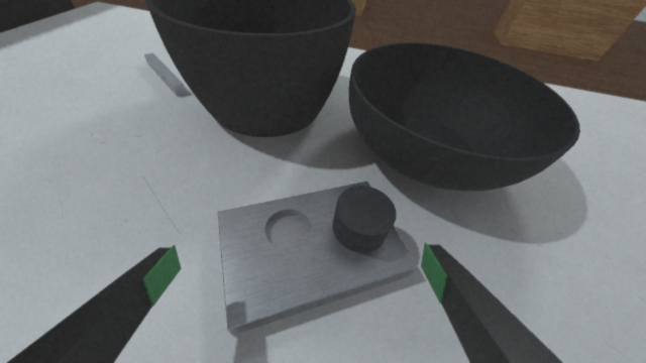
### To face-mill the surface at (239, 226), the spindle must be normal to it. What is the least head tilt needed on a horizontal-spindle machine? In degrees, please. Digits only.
90

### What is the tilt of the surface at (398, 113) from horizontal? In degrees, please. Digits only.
34

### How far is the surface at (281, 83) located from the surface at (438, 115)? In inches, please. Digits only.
7

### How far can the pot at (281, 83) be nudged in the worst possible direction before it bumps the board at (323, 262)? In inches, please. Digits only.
3

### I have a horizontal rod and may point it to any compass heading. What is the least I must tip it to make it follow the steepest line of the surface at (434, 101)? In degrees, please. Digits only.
43

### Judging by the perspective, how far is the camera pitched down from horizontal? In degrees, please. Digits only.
48

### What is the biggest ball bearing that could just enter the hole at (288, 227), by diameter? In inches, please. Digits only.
1

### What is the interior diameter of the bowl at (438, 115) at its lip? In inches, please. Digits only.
6

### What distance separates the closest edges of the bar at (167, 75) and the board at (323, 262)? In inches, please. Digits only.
7

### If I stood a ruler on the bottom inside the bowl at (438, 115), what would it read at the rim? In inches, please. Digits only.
2

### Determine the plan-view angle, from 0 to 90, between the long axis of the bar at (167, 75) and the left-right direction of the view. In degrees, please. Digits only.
48

